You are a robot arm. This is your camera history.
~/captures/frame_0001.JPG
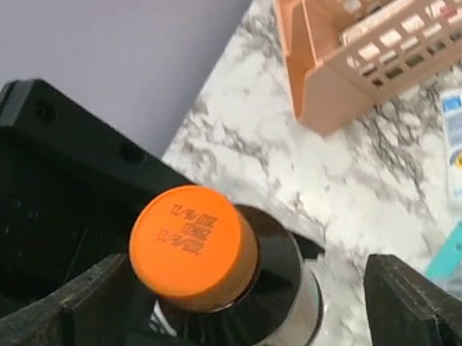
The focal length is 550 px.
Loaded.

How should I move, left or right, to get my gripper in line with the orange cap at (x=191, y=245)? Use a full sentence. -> Relative to my fingers, the orange cap at (x=191, y=245) is on my left.
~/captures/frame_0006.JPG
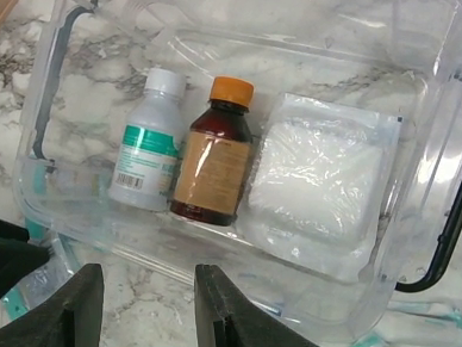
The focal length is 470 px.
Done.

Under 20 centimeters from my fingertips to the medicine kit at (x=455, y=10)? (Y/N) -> Y
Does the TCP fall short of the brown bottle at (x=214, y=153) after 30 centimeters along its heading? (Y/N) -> N
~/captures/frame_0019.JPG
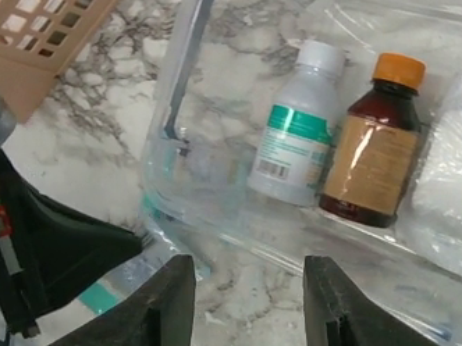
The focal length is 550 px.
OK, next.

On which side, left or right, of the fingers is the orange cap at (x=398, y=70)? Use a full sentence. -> The lateral correction needed for the orange cap at (x=398, y=70) is to the right.
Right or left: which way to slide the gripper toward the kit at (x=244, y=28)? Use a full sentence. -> Measured against the claw, the kit at (x=244, y=28) lies left.
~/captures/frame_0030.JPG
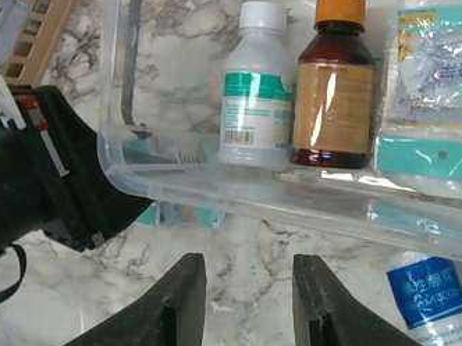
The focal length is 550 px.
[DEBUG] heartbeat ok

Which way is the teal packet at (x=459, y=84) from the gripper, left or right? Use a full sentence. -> To reach the teal packet at (x=459, y=84), the hand has to go right.
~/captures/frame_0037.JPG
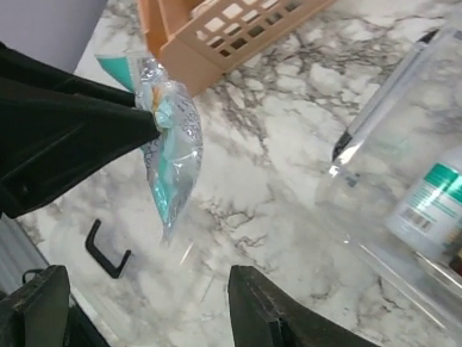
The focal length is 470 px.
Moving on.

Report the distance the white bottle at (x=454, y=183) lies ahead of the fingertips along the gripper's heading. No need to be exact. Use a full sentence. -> The along-axis distance from the fingertips to the white bottle at (x=454, y=183) works out to 12 centimeters.
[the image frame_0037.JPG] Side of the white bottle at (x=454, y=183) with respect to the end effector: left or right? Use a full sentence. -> To bring the tool in line with the white bottle at (x=454, y=183), nudge it right.
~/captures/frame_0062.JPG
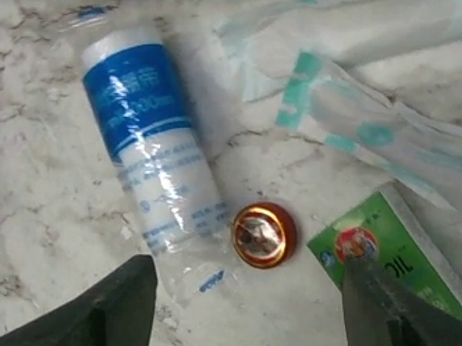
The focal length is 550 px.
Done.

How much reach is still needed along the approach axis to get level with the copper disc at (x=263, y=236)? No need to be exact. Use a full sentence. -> Ignoring sideways offset, the copper disc at (x=263, y=236) is ahead of the fingertips along the tool axis by 4 centimeters.
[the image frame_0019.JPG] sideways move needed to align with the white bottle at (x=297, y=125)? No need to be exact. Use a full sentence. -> The lateral move that lines the hand up with the white bottle at (x=297, y=125) is 2 centimeters to the right.
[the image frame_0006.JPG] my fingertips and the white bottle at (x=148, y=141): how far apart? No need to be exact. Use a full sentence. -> The distance separating the white bottle at (x=148, y=141) from the fingertips is 19 centimeters.
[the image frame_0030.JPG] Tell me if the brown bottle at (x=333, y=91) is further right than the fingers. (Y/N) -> Y
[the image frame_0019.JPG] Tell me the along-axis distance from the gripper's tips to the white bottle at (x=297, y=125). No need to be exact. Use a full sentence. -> The forward offset of the white bottle at (x=297, y=125) from the gripper's fingertips along the gripper's pointing direction is 16 centimeters.
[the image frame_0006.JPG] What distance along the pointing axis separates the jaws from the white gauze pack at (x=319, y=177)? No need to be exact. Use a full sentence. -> The axial distance from the jaws to the white gauze pack at (x=319, y=177) is 13 centimeters.
